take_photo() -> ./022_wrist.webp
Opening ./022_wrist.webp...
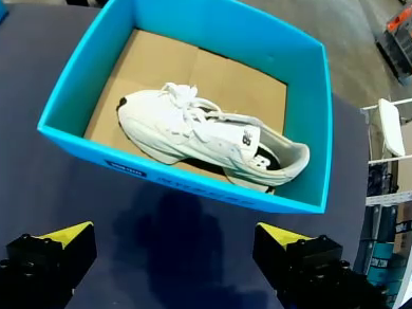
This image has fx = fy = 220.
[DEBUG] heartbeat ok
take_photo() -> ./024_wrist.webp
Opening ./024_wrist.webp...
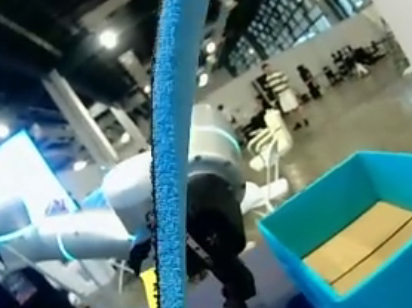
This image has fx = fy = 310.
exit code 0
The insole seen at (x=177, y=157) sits 0.065 meters from the camera.
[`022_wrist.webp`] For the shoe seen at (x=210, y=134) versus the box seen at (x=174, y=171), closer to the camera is the box.
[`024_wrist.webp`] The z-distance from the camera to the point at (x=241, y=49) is 7.783 meters.
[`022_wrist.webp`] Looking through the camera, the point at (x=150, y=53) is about 0.392 meters away.
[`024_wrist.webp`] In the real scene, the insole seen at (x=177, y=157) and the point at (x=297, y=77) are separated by 7.736 meters, point to point.
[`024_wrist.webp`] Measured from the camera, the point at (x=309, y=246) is 0.653 meters away.
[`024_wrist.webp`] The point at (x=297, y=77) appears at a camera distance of 7.232 meters.
